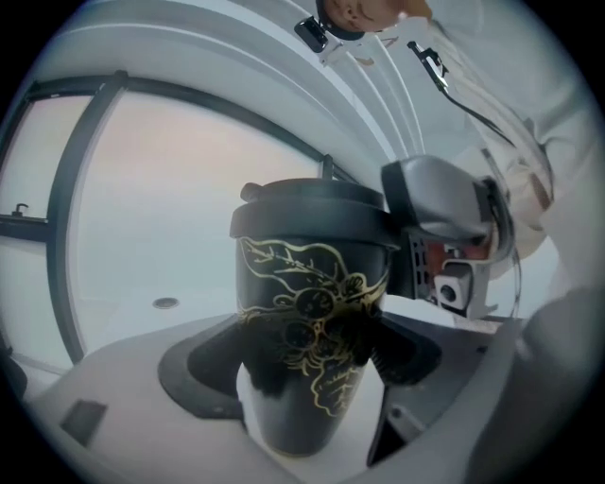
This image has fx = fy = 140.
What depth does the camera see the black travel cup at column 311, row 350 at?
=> 0.067 meters
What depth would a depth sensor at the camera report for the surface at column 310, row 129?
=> 0.929 meters
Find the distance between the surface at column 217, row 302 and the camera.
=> 0.361 meters
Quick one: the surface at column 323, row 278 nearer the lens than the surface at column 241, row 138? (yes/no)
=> Yes
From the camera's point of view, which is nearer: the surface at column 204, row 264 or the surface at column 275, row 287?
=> The surface at column 275, row 287
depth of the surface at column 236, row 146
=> 0.762 meters
